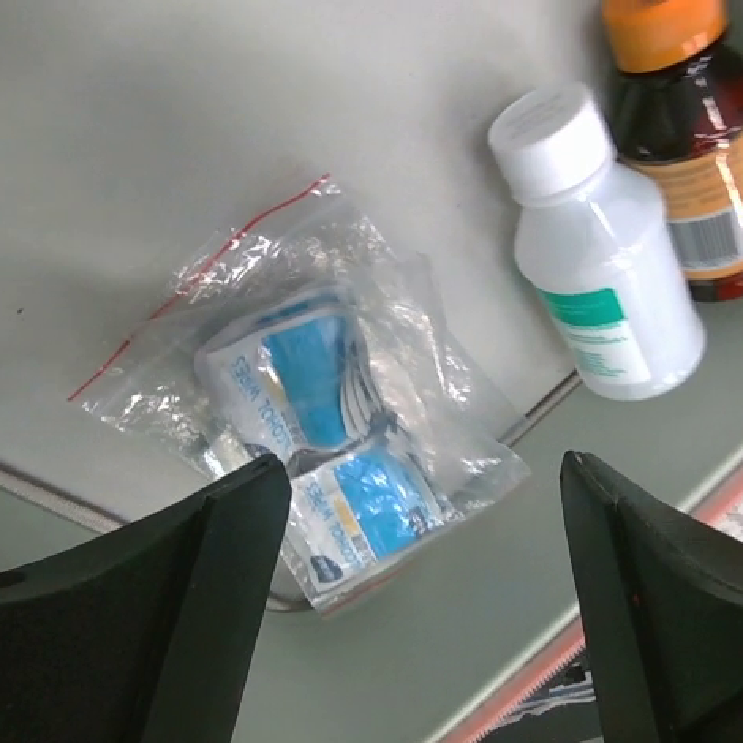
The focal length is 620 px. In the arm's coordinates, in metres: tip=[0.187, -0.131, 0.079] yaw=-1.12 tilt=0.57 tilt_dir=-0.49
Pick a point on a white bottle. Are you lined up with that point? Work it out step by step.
White bottle: pixel (598, 253)
Where the gripper would land: (369, 396)
Offset right in the picture ~ 0.063 m
Offset up in the picture ~ 0.036 m
Picture right, in the arm's axes = (cos(yaw), sin(yaw)) = (cos(-1.12), sin(-1.12)) = (0.436, -0.900)
Picture up, in the arm's axes = (-sin(yaw), cos(yaw)) = (0.900, 0.436)
Move = offset right * picture right + offset up * picture up = 0.063 * (0.436, -0.900) + 0.036 * (0.900, 0.436) = (0.060, -0.041) m
New position = tip + move = (0.187, -0.131) + (0.060, -0.041) = (0.247, -0.172) m
Length of the move = sqrt(0.060**2 + (-0.041)**2) = 0.073 m
Lined up (within 0.02 m)? 0.073 >= 0.02, so no
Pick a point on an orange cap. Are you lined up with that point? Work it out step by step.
Orange cap: pixel (666, 32)
Where the gripper would land: (369, 396)
Offset right in the picture ~ 0.084 m
Offset up in the picture ~ 0.089 m
Picture right, in the arm's axes = (cos(yaw), sin(yaw)) = (cos(-1.12), sin(-1.12)) = (0.436, -0.900)
Picture up, in the arm's axes = (-sin(yaw), cos(yaw)) = (0.900, 0.436)
Move = offset right * picture right + offset up * picture up = 0.084 * (0.436, -0.900) + 0.089 * (0.900, 0.436) = (0.117, -0.037) m
New position = tip + move = (0.187, -0.131) + (0.117, -0.037) = (0.304, -0.168) m
Length of the move = sqrt(0.117**2 + (-0.037)**2) = 0.123 m
Lined up (within 0.02 m)? 0.123 >= 0.02, so no
